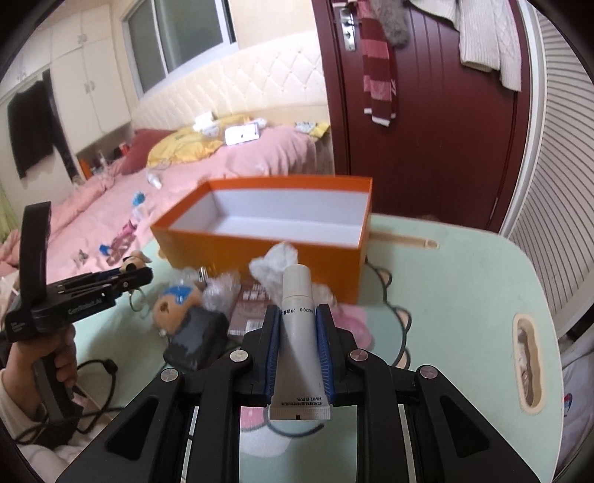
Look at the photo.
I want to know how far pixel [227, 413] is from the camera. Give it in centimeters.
4.8 cm
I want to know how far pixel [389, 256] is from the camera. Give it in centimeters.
23.9 cm
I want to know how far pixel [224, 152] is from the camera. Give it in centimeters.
80.1 cm
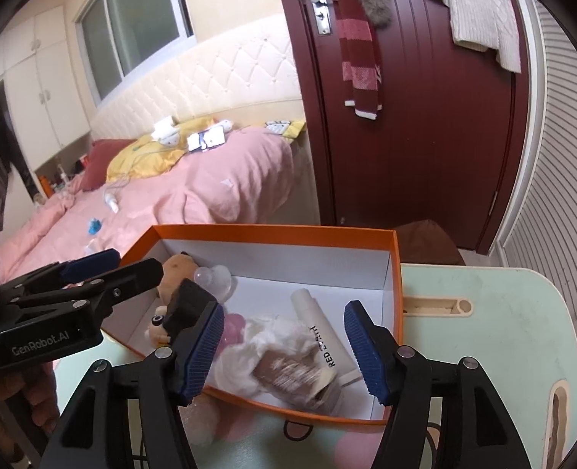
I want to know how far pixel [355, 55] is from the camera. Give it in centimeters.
48.7 cm
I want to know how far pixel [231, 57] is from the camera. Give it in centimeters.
68.9 cm
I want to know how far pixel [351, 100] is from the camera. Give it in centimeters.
64.3 cm
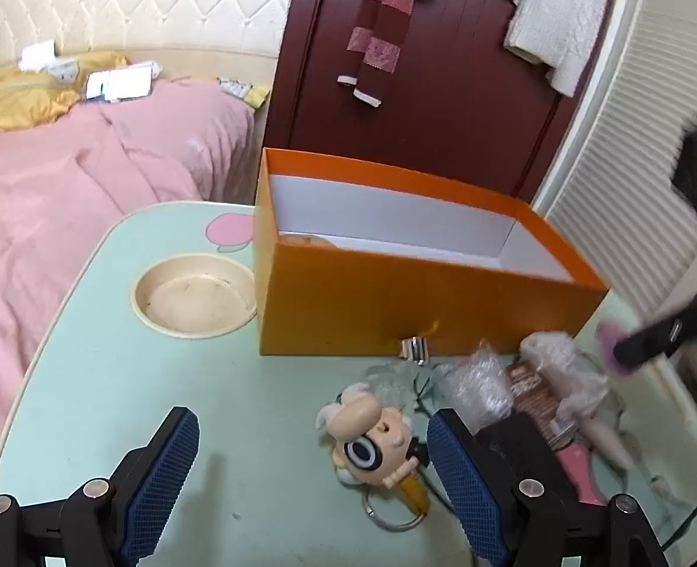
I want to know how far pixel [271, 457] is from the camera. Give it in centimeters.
13.5 cm
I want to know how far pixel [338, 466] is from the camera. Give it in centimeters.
13.2 cm
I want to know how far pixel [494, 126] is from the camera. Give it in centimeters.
88.5 cm
